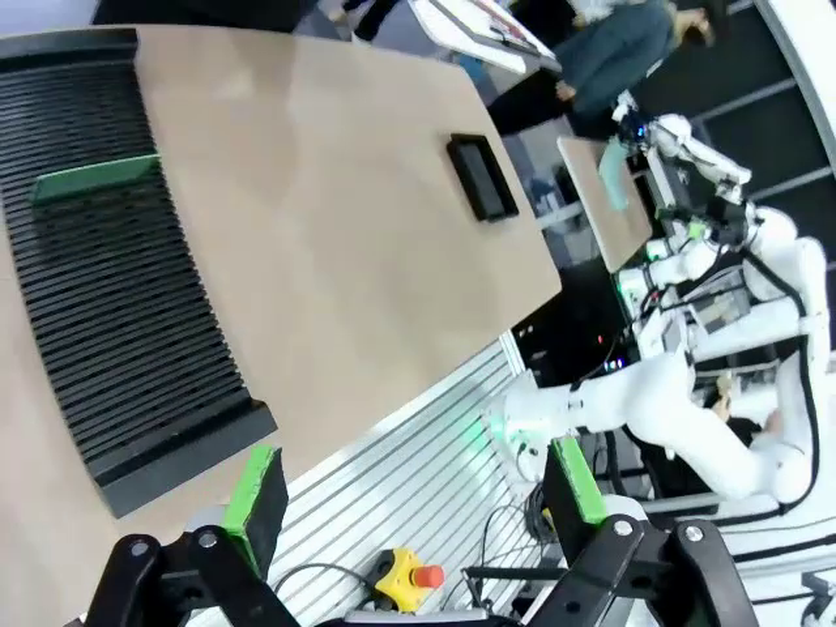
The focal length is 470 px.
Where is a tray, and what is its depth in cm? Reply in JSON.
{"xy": [482, 176], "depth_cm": 92.9}
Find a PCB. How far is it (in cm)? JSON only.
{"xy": [96, 178], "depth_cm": 34.5}
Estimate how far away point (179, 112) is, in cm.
47.5
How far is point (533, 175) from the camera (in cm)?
231.5
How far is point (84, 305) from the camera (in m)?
0.341
